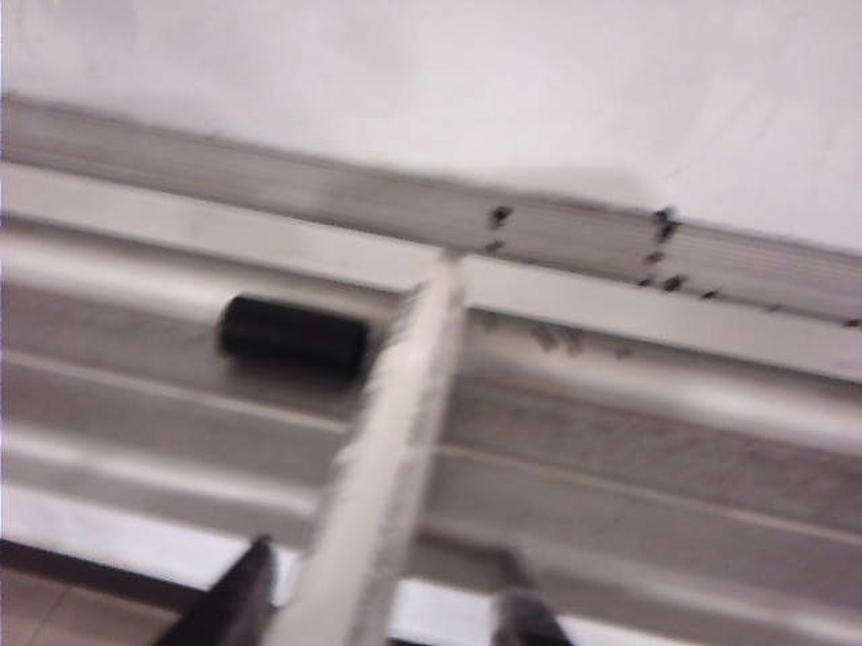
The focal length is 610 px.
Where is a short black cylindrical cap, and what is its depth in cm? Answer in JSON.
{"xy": [294, 335], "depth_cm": 13.9}
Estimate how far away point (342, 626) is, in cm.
7.2
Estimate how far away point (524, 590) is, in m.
0.092
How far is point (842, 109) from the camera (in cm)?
12.0
